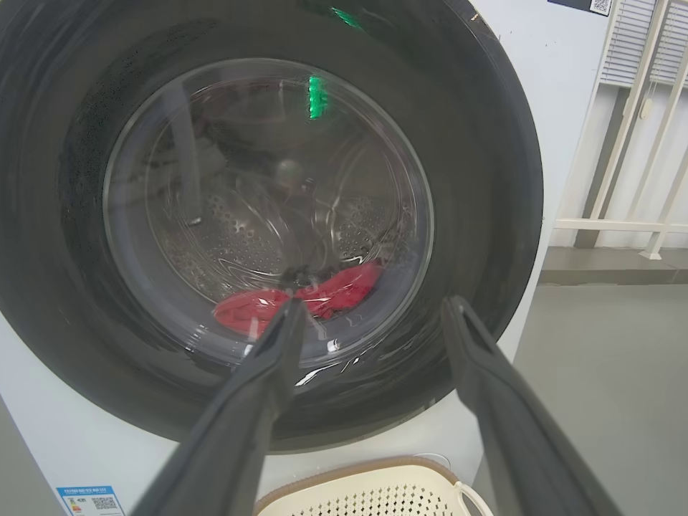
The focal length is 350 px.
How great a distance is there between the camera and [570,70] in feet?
0.959

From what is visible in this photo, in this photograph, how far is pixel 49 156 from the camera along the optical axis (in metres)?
0.263

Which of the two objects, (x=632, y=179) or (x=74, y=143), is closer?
(x=74, y=143)

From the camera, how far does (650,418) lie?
68.2cm

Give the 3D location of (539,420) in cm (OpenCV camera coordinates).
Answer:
(3.5, 2.9, 6.0)

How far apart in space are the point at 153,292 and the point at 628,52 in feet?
5.023

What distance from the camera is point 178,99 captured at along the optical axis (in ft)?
0.939

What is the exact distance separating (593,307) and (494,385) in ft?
4.245

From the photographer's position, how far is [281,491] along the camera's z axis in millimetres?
429

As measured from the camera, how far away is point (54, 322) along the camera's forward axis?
310mm

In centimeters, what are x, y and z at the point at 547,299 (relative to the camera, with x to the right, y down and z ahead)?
(69.0, 14.2, 113.6)

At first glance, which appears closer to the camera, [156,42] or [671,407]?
[156,42]

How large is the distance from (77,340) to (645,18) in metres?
1.626

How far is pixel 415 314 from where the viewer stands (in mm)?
359

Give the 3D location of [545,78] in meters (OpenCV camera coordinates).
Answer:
(0.181, -0.162, 0.293)

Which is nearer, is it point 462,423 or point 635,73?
point 462,423

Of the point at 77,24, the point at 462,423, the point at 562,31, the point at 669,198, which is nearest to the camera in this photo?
the point at 77,24

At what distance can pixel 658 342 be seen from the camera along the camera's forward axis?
916 millimetres

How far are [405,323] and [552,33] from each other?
0.302 meters

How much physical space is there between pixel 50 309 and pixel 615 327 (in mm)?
1270

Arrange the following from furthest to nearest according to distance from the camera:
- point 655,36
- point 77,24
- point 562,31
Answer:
point 655,36 → point 562,31 → point 77,24

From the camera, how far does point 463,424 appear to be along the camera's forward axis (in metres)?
0.470

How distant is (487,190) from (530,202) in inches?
1.52
